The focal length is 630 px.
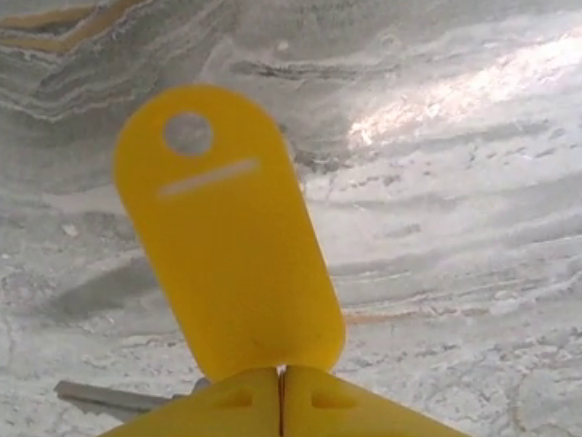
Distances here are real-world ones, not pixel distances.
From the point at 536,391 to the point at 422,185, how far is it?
6.7 centimetres

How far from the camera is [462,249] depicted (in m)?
0.126

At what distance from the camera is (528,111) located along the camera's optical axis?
0.110m

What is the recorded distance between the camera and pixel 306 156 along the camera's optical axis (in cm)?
11.2

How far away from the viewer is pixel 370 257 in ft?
0.414

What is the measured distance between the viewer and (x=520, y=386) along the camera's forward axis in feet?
0.493

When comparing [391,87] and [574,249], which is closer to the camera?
[391,87]

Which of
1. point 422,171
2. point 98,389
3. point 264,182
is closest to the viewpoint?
point 264,182

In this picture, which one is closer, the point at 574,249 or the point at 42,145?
the point at 42,145

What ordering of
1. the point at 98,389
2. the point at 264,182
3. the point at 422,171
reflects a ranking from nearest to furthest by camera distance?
the point at 264,182 → the point at 422,171 → the point at 98,389

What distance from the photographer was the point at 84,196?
114 mm

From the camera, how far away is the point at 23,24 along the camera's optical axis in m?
0.095

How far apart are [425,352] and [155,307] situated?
60 mm

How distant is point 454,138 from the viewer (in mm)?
112

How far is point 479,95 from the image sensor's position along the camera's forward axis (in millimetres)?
107

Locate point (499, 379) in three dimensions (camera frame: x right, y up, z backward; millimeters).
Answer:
(48, -37, -149)

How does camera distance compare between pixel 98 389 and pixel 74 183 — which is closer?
pixel 74 183

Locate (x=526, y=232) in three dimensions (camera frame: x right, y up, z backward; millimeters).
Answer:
(46, -2, -125)

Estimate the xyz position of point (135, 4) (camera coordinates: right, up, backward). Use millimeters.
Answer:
(-24, 33, -95)

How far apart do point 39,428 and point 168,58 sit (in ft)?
0.323

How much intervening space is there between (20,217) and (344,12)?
0.070 m

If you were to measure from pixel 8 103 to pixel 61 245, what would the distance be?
0.099 ft

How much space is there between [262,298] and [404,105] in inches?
1.59
